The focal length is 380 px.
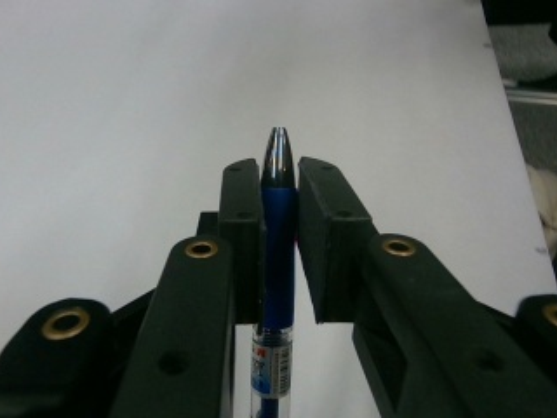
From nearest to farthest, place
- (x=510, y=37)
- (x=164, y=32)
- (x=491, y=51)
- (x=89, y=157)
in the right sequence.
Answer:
(x=89, y=157), (x=491, y=51), (x=164, y=32), (x=510, y=37)

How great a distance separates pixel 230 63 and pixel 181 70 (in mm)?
39

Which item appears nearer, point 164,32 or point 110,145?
point 110,145

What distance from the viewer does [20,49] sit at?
1.055 ft

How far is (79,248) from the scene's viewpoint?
7.87 inches

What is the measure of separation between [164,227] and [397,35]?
0.241 metres

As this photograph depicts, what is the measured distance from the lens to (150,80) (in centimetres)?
28.7

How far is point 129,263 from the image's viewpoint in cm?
19.3

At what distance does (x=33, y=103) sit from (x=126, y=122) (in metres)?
0.085

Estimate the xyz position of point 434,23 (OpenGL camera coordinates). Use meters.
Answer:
(0.127, 0.152, -0.317)

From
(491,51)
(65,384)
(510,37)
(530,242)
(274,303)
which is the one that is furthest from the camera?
(510,37)

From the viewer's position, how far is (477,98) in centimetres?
26.1

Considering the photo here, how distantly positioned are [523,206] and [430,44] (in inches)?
6.15

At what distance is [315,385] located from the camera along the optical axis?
0.158m

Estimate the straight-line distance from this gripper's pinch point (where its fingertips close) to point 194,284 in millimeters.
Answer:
49

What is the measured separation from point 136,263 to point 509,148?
224 millimetres

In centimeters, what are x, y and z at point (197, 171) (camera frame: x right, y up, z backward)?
(-5.0, 2.3, -23.0)

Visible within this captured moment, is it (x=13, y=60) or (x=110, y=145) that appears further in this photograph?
(x=13, y=60)

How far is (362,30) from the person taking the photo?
12.42 inches

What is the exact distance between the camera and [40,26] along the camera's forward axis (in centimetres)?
34.4

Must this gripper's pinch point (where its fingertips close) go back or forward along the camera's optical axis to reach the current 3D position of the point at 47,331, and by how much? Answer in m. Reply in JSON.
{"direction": "back", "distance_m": 0.051}

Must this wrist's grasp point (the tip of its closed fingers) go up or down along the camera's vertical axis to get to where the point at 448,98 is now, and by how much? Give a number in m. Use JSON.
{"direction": "up", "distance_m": 0.070}

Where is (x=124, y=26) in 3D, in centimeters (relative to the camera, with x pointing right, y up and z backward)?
(-14.2, 16.7, -33.7)

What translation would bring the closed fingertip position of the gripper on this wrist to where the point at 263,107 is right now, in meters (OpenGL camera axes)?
(-0.008, 0.066, -0.156)

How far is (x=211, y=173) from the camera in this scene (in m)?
0.229

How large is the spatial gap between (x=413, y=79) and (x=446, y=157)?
0.251ft

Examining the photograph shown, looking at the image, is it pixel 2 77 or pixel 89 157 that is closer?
pixel 89 157
